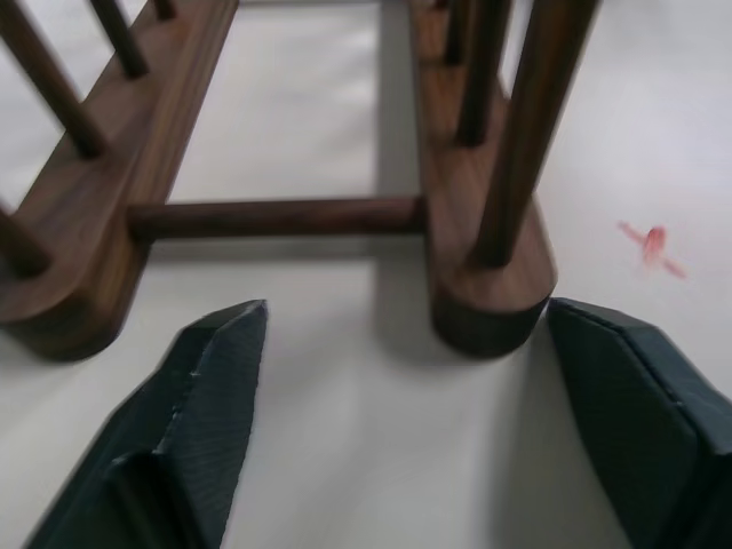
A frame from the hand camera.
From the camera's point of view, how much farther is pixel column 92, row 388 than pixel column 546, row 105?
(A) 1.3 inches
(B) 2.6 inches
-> (A)
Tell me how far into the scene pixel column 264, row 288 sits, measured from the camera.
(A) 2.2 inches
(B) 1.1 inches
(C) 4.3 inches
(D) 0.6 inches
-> (C)
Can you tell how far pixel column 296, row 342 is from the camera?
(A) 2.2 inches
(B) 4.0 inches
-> (B)
